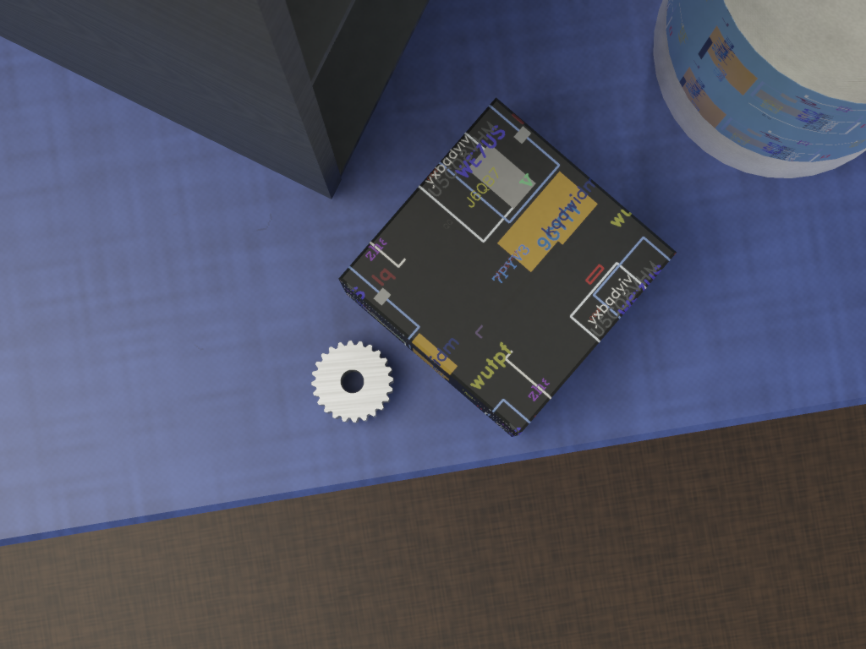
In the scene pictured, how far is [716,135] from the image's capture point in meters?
0.685

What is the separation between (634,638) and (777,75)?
963 millimetres

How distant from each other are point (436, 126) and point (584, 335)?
9.8 cm

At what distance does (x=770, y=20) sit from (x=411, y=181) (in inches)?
7.84

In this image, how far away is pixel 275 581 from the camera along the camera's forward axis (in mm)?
1503

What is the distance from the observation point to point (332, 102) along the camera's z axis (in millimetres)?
712

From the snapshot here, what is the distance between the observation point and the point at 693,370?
2.343ft

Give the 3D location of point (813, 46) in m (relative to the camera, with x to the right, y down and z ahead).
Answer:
(0.082, -0.060, 0.530)

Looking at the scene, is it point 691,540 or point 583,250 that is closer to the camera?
point 583,250

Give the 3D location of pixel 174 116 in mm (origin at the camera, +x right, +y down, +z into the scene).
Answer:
(-73, -59, 699)

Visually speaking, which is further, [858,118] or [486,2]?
[486,2]

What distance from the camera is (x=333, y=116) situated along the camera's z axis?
0.712 meters

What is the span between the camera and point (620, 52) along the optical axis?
719mm

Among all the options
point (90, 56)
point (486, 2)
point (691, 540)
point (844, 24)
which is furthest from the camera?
point (691, 540)

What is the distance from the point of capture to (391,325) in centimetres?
65.8

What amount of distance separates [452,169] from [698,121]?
0.256 feet

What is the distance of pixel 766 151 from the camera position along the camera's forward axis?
0.669 meters
